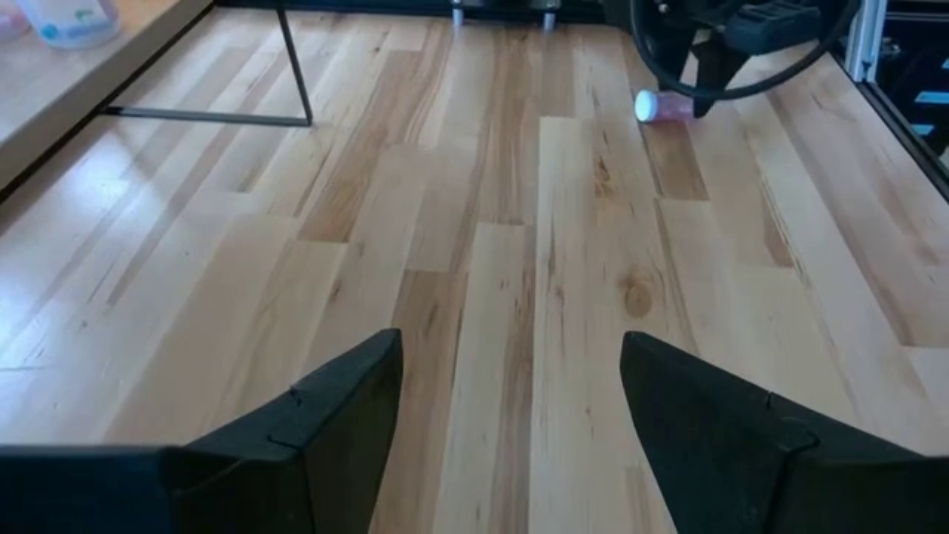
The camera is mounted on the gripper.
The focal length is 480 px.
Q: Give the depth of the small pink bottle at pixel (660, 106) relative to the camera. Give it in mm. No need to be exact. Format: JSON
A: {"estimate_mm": 420}
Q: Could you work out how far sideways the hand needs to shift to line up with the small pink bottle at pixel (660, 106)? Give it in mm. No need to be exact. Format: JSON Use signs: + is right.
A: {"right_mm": 149}
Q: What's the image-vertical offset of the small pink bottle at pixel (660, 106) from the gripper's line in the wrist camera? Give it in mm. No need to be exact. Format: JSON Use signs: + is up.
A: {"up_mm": 48}
